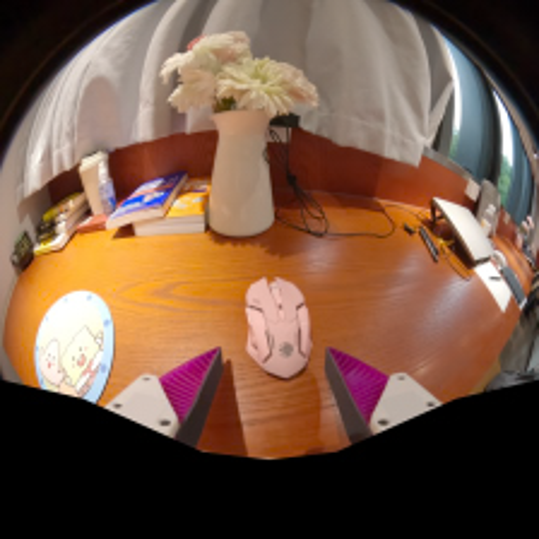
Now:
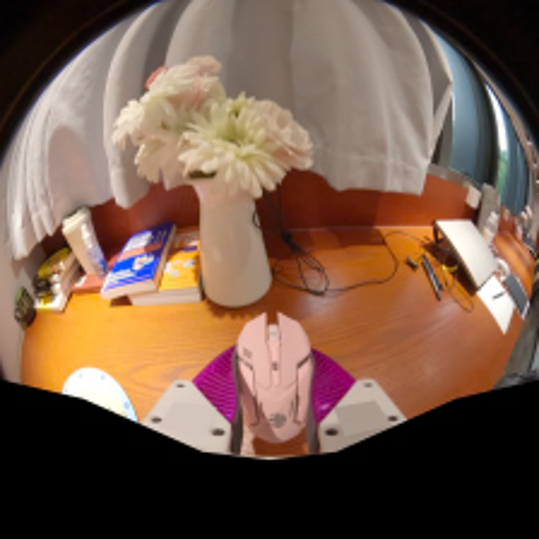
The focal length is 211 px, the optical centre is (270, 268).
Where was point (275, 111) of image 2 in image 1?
[291, 69]
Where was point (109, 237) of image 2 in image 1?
[121, 182]
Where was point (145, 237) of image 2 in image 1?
[157, 181]
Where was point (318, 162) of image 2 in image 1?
[324, 126]
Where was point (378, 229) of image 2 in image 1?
[378, 202]
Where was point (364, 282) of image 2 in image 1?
[362, 234]
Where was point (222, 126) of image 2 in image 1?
[250, 72]
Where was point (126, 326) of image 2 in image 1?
[125, 252]
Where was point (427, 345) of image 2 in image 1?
[425, 294]
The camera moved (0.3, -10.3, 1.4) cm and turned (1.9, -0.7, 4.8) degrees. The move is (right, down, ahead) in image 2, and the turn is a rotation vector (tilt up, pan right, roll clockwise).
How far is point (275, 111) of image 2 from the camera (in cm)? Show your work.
In image 1: (291, 69)
Lens distortion: too large to triangulate
Depth by eye ≈ 17.9 cm
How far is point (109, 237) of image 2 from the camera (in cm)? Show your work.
In image 1: (121, 182)
Lens distortion: too large to triangulate
Depth by eye ≈ 45.2 cm
